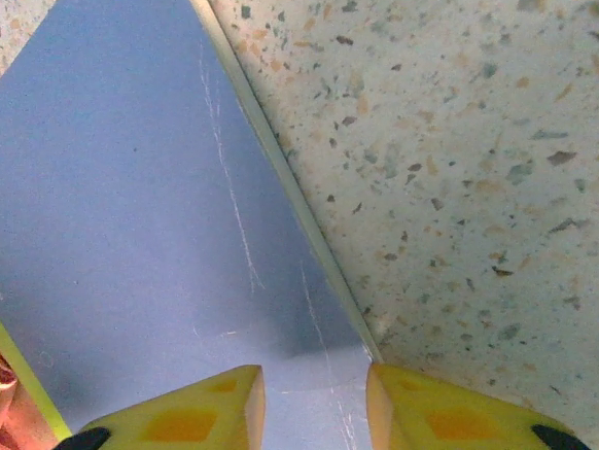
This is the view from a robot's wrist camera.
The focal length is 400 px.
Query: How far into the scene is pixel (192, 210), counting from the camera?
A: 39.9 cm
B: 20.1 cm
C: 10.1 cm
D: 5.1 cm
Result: C
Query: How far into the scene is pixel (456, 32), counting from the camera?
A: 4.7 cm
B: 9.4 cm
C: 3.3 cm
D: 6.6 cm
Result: D
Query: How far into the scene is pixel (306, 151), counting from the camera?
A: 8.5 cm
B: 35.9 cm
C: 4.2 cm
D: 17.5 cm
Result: A
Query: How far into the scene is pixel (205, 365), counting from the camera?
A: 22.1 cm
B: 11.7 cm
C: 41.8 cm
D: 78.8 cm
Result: B
